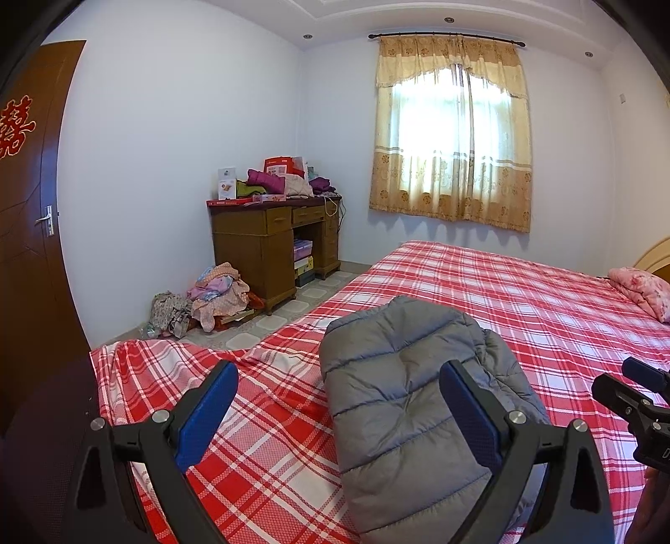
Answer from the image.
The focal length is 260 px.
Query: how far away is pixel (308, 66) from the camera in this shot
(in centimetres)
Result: around 214.7 centimetres
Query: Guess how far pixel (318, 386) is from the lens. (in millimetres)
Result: around 373 millimetres
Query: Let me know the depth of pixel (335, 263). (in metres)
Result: around 2.650 metres
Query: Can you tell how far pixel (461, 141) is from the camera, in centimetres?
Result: around 179.4 centimetres
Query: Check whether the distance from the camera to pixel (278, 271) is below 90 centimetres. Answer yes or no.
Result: no
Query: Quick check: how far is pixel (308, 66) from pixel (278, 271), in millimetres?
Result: around 2457 millimetres
